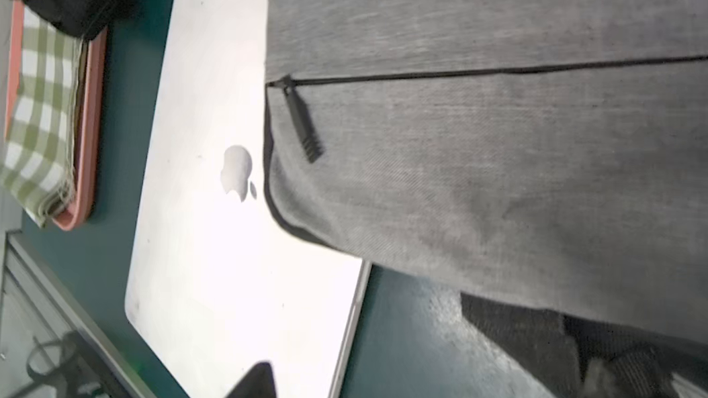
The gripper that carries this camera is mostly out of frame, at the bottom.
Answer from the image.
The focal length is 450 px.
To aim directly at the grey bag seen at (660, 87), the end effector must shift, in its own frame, up.
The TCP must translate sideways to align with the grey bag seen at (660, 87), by 6.2 centimetres to the right.
